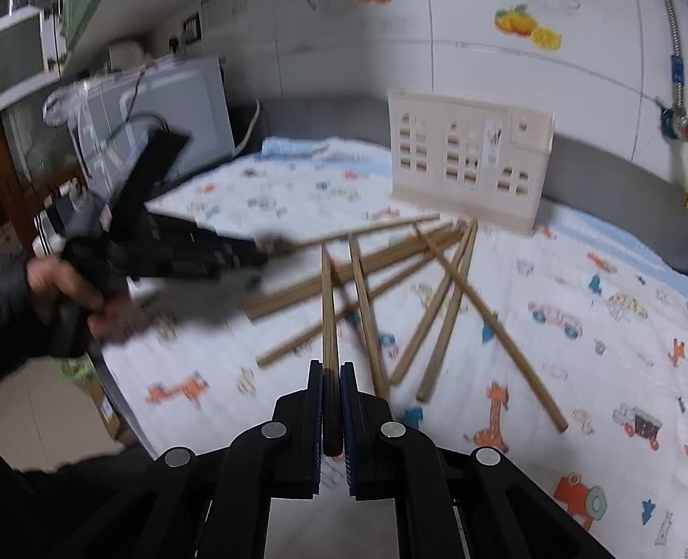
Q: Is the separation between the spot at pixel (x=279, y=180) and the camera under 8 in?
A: no
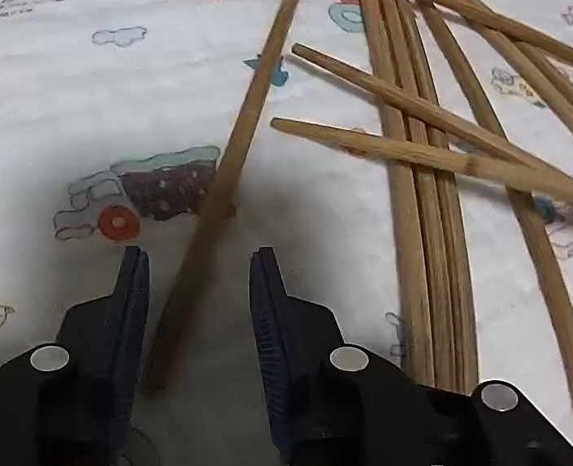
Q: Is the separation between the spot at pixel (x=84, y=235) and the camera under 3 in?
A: no
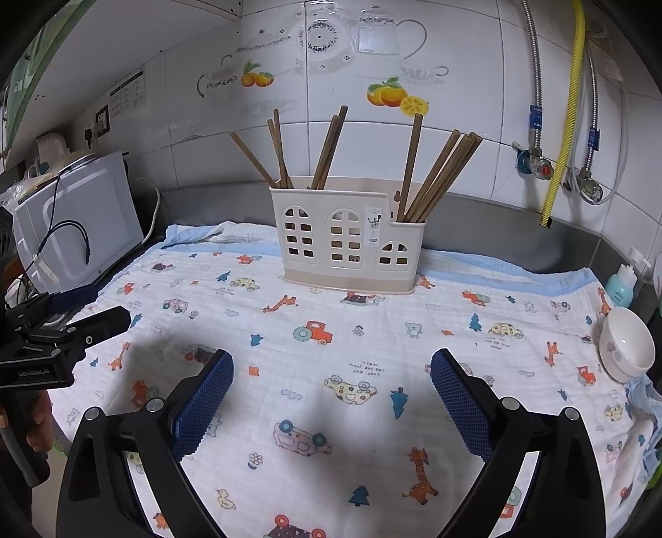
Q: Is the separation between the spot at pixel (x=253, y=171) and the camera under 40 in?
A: yes
